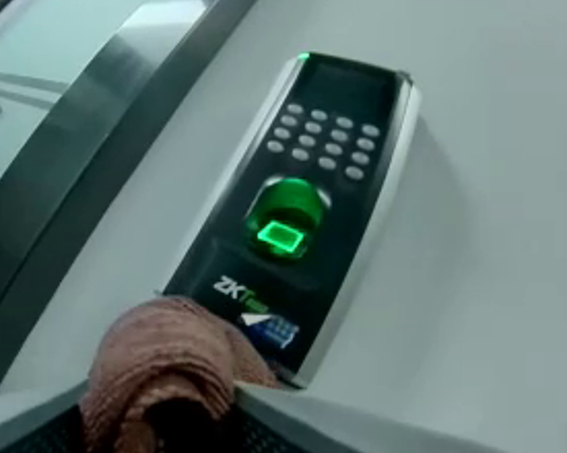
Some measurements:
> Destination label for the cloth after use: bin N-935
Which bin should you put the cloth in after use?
The cloth should go in bin N-935.
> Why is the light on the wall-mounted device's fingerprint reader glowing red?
It's glowing green, not red.
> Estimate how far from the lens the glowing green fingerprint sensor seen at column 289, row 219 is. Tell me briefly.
The glowing green fingerprint sensor seen at column 289, row 219 sits about 5.9 inches away.
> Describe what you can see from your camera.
A black and silver fingerprint terminal with a keypad and a lit green reader is mounted on a pale wall. A bunched reddish-brown cloth is at the lower edge of the device, near the bottom of my view. A dark metallic frame runs diagonally along the left side.
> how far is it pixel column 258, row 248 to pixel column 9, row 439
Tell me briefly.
It's about 4.6 inches.
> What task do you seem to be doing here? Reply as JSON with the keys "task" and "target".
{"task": "wiping with a cloth", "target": "wall-mounted fingerprint keypad device"}
